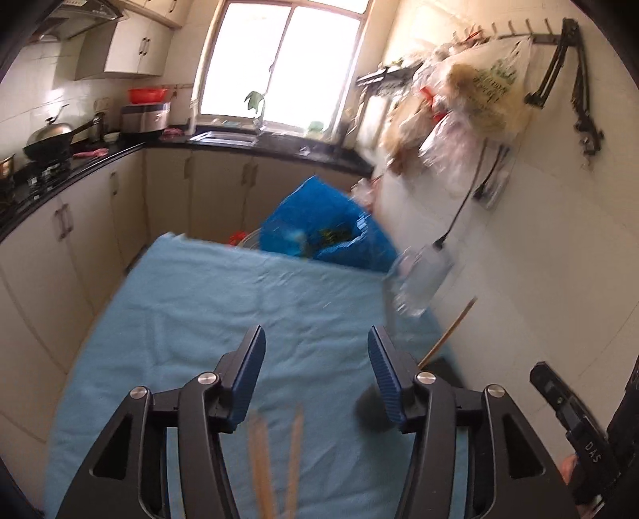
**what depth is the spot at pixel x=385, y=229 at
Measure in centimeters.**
114.4 cm

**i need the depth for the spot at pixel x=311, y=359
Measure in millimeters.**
385 mm

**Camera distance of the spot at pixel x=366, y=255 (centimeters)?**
70.3 cm

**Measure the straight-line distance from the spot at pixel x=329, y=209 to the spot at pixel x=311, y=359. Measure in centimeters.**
56.0 cm

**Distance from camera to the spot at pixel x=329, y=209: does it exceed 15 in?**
yes

